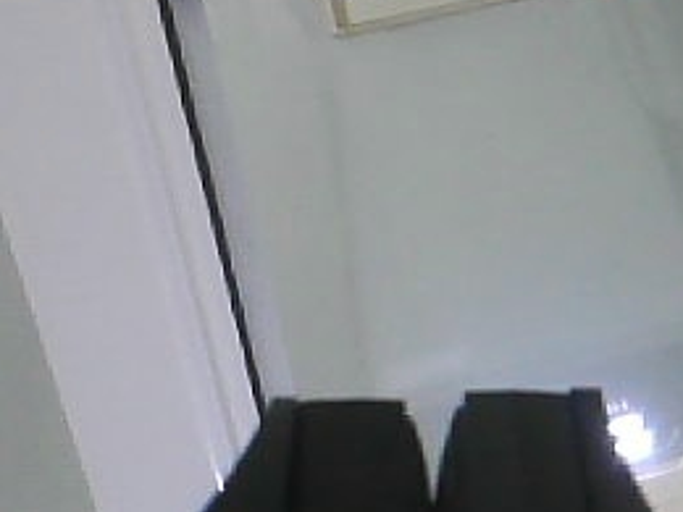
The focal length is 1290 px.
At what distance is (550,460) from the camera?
0.10m

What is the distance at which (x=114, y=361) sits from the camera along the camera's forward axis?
537mm

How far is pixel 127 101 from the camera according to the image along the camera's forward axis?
0.48 m

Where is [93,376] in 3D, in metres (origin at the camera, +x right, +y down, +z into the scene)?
(-0.100, 0.049, 0.541)

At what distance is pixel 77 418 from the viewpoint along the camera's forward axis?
552 mm

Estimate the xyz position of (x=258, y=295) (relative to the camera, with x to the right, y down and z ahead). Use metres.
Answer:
(-0.034, 0.016, 0.535)

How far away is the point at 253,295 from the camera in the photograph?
0.53 metres

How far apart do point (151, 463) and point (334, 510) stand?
0.48 meters

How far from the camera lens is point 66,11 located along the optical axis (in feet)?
1.52

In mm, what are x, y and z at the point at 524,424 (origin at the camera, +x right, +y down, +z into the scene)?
(15, 14, 105)

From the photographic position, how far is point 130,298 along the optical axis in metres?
0.52

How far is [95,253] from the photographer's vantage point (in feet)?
1.68

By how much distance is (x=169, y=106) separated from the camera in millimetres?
486
